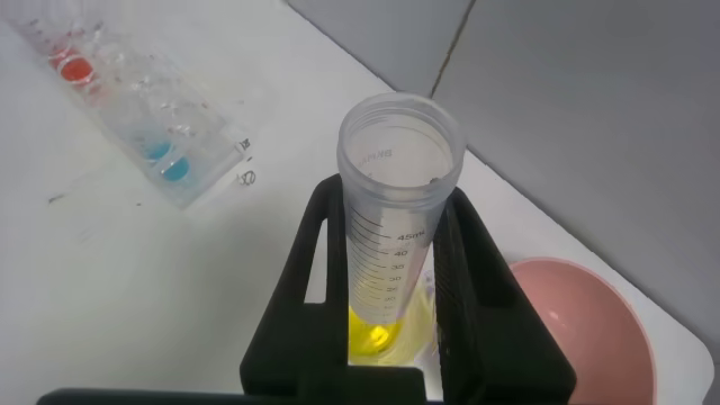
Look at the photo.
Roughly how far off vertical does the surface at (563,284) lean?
24°

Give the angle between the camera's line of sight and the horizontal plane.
70°

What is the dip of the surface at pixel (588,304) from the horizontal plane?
66°

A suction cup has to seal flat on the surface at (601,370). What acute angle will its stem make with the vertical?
58°

